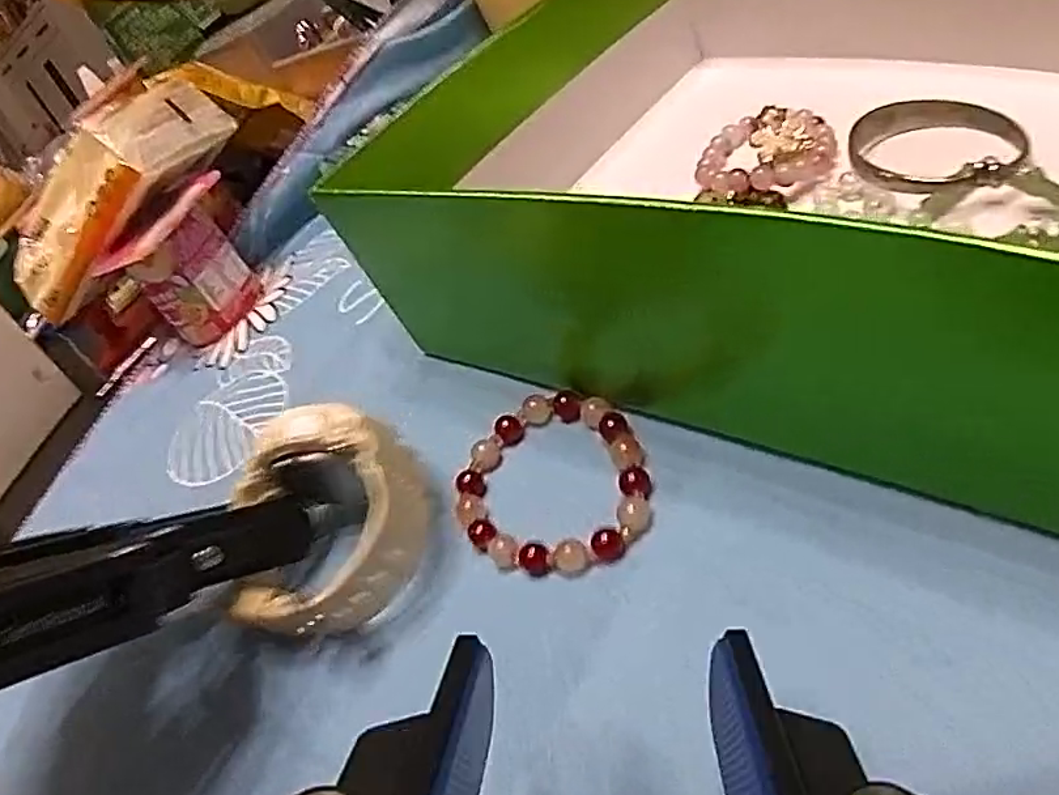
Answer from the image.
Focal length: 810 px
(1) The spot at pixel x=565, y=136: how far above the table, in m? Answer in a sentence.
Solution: Measured up from the table, the spot at pixel x=565, y=136 is at 0.020m.
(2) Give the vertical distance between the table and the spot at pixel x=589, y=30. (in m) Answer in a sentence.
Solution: The spot at pixel x=589, y=30 is 0.048m above the table.
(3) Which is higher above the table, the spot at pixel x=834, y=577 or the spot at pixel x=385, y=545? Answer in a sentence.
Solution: Of the spot at pixel x=834, y=577 and the spot at pixel x=385, y=545, the spot at pixel x=385, y=545 is higher.
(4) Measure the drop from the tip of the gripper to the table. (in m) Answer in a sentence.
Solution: The fingertips are 0.036m off the table.
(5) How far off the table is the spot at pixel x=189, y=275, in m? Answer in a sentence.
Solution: Measured up from the table, the spot at pixel x=189, y=275 is at 0.033m.
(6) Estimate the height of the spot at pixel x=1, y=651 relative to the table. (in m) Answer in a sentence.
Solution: Measured up from the table, the spot at pixel x=1, y=651 is at 0.084m.
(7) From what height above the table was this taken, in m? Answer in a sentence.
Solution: The lens's height over the table is 0.150m.
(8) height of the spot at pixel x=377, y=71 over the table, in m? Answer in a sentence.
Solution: Relative to the table, the height of the spot at pixel x=377, y=71 is 0.047m.
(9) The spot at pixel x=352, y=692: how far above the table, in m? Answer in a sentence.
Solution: The spot at pixel x=352, y=692 is 0.000m above the table.
